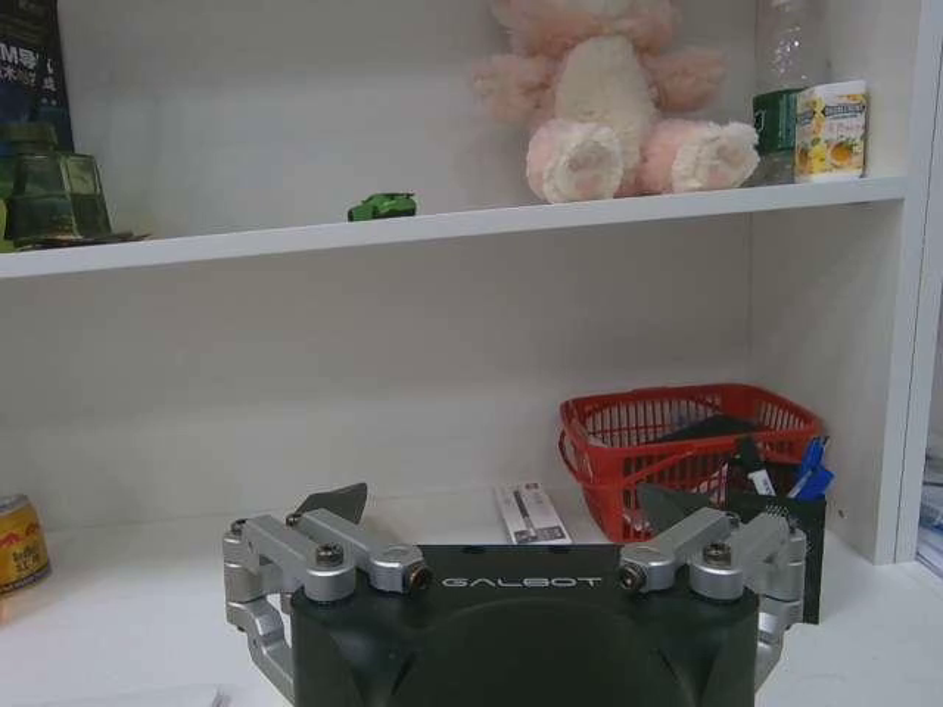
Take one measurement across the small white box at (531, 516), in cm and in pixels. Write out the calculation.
Actual span ~ 5.9 cm
Endpoints: (505, 525), (554, 509)
Span in the image = sqrt((554 - 505)**2 + (525 - 509)**2) = 52 px
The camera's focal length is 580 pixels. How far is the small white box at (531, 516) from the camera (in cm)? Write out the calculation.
Depth = focal length * actual span / span in the image = 580 * 5.9 / 52 = 65.8 cm
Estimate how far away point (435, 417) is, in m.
0.728
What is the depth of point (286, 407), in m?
0.718
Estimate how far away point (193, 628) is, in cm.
52.6
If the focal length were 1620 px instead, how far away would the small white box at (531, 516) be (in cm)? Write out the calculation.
Depth = focal length * actual span / span in the image = 1620 * 5.9 / 52 = 183.8 cm
